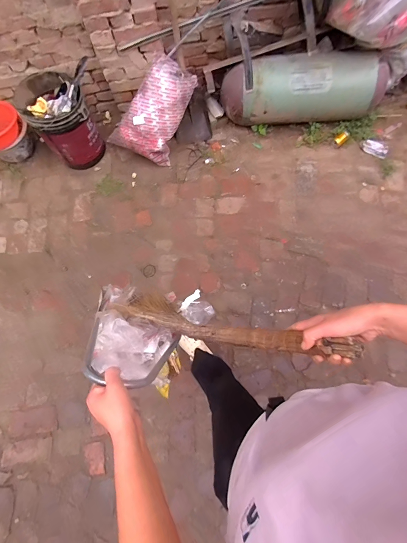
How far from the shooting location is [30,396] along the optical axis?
1420mm

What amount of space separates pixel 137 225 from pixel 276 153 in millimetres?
951

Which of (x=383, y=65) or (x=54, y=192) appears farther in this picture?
(x=54, y=192)

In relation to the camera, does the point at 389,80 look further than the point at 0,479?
Yes

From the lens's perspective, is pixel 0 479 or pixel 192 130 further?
pixel 192 130

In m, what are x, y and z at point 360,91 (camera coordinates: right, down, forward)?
(0.870, -1.000, 1.571)

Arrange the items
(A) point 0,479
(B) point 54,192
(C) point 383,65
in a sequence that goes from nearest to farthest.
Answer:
(A) point 0,479, (C) point 383,65, (B) point 54,192

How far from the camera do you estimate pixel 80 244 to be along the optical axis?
5.419ft

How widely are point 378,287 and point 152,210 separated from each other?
130.9cm

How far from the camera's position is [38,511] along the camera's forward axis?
125.1 cm

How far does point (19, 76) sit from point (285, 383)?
2.128 metres

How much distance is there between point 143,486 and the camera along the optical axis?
1.229ft

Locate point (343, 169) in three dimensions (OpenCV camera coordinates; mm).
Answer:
(808, -591, 1637)

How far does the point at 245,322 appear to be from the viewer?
148.8cm

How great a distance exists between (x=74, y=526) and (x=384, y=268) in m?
1.948

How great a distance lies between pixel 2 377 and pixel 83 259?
72.4cm

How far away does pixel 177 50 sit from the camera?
1.447m

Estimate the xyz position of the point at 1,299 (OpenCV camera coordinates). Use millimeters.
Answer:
(-1129, 156, 1583)

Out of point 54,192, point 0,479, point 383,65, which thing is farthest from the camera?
point 54,192

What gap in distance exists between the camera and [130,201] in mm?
1675

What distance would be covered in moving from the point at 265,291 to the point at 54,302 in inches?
46.00

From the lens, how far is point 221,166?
1.723 m

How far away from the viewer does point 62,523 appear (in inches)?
48.98
